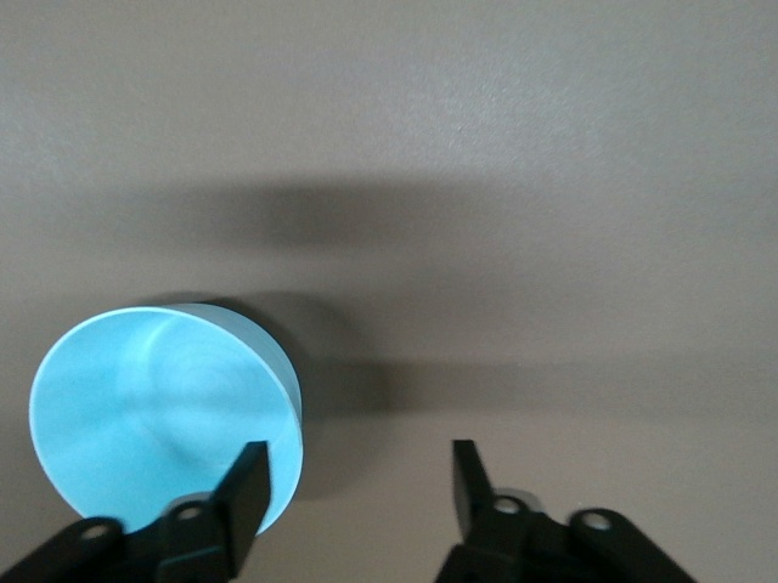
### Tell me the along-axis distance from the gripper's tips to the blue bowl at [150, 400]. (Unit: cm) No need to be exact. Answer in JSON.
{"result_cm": 8}

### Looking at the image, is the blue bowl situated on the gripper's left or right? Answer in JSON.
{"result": "left"}

